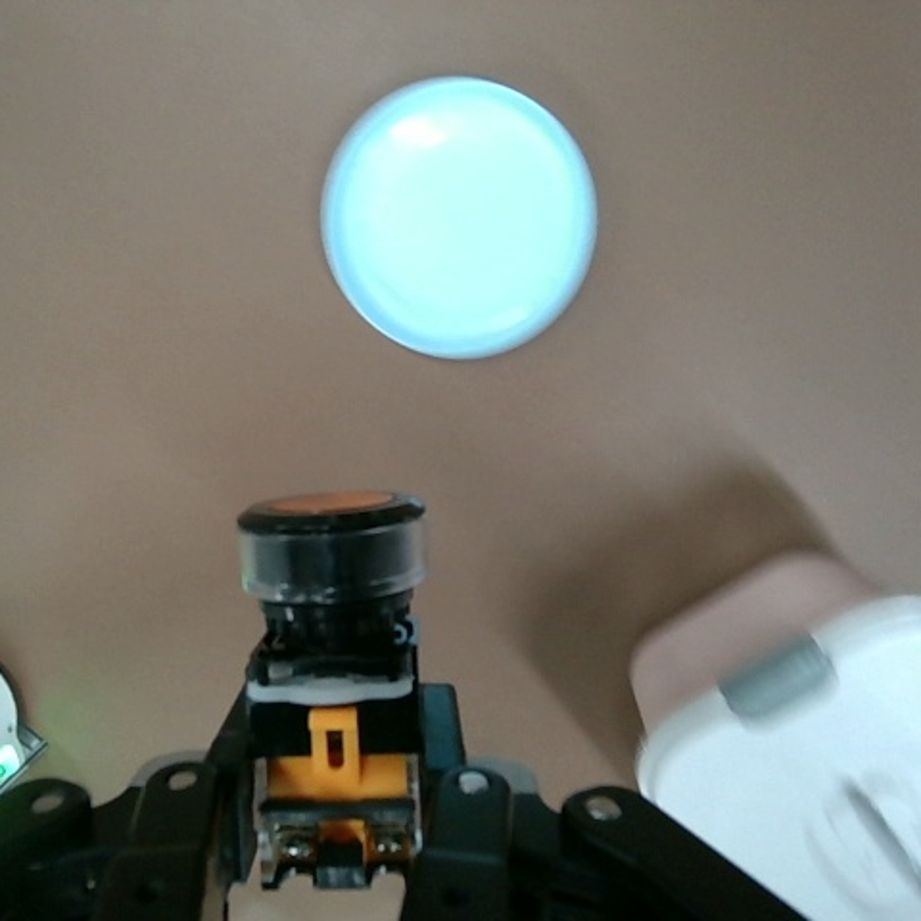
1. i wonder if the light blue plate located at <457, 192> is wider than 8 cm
yes
